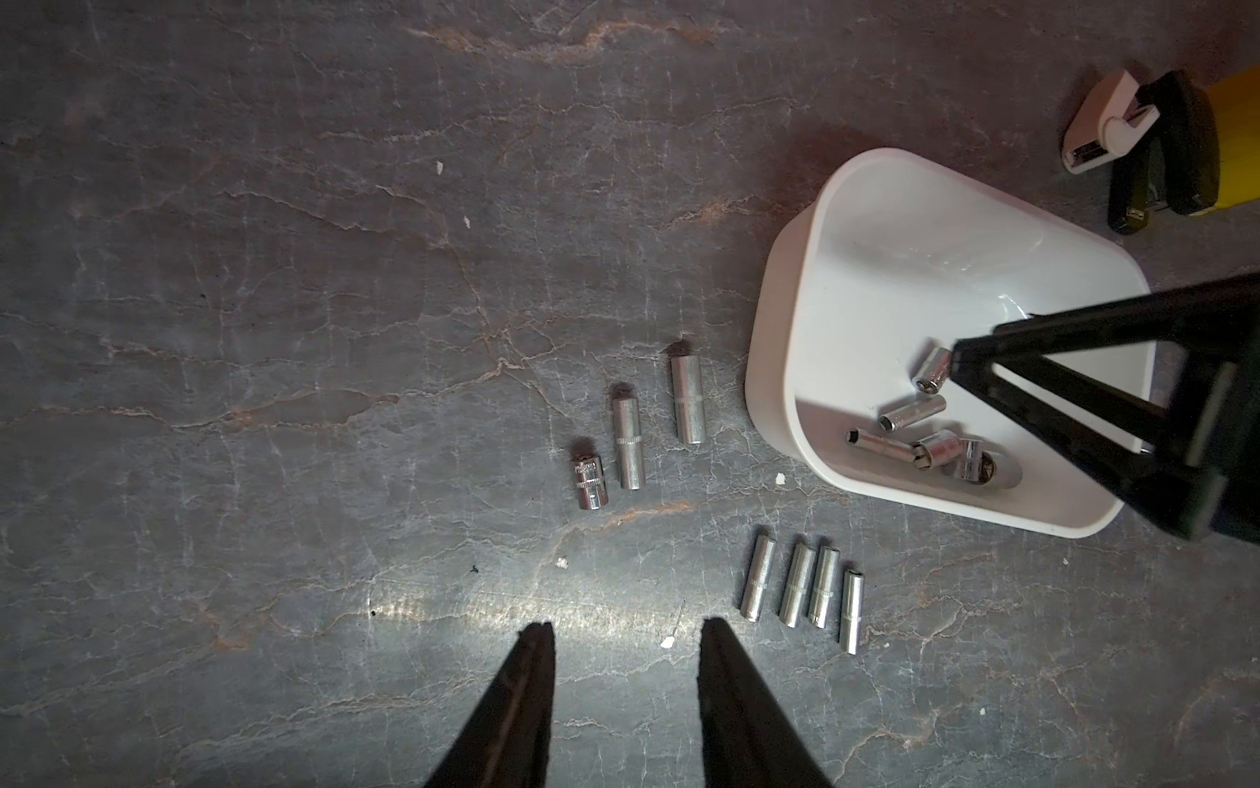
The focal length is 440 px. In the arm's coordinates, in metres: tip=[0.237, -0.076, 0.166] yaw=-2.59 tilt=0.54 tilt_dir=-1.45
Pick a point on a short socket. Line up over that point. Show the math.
Short socket: at (588, 469)
Going straight down, the gripper lands at: (557, 491)
Offset right in the image ~ 0.015 m
Offset up in the image ~ 0.012 m
Image right, in the arm's axes = (cos(yaw), sin(yaw)) = (cos(-2.59), sin(-2.59)) = (-0.852, -0.524)
Image up, in the arm's axes = (-sin(yaw), cos(yaw)) = (0.524, -0.852)
Move = offset right * image right + offset up * image up = 0.015 * (-0.852, -0.524) + 0.012 * (0.524, -0.852) = (-0.006, -0.018) m
Goal = tip + move = (0.237, -0.076) + (-0.006, -0.018) = (0.231, -0.094) m
Distance to move = sqrt((-0.006)**2 + (-0.018)**2) = 0.019 m
Already lined up (within 0.02 m)? 0.019 < 0.02, so yes
